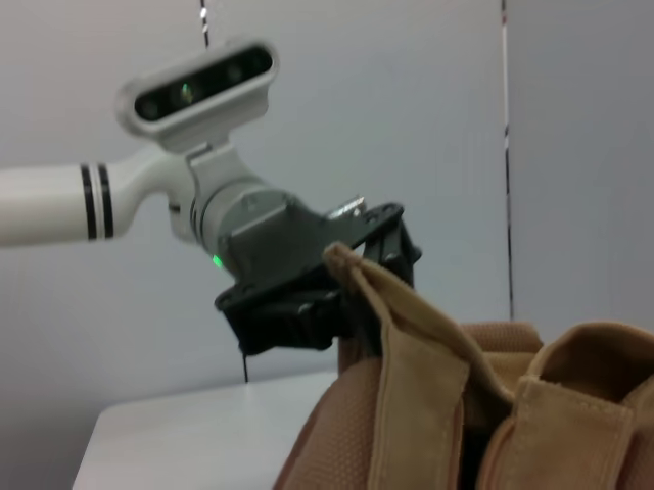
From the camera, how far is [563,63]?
2.542 feet

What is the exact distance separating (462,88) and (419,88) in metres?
0.063

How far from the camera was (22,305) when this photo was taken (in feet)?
2.570

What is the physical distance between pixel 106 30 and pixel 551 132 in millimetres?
577

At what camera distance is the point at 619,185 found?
0.700 m

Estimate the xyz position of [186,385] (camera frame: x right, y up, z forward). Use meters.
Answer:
(-0.201, -0.190, 0.848)

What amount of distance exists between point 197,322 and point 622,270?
53.3 cm

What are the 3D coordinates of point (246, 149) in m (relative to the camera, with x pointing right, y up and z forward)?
(-0.116, 0.129, 0.822)

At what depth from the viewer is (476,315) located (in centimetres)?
93.4

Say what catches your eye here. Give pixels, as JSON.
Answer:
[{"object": "tan fabric", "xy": [409, 408]}]

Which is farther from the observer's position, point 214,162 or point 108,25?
point 108,25

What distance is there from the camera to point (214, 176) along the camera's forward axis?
397mm

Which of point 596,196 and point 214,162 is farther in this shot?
point 596,196

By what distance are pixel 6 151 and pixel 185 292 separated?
276 mm

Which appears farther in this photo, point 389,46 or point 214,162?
point 389,46

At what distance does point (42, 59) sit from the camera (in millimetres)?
751

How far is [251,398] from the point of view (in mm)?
827

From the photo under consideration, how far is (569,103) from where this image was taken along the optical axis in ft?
2.522
